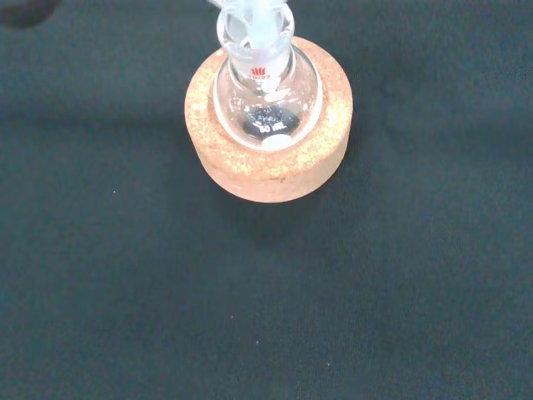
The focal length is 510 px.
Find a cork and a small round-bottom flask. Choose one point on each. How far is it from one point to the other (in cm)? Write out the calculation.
Cork: pixel (256, 175), depth ≈ 22.4 cm
Small round-bottom flask: pixel (267, 91), depth ≈ 21.5 cm
Offset across the image ≈ 3.5 cm
Depth offset = 22.4 - 21.5 = 0.9 cm
Distance = √(offset across the image² + depth offset²) = √(3.5² + 0.9²) = 3.6 cm
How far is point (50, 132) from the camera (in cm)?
26.9
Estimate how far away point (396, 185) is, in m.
0.25
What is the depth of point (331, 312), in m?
0.23
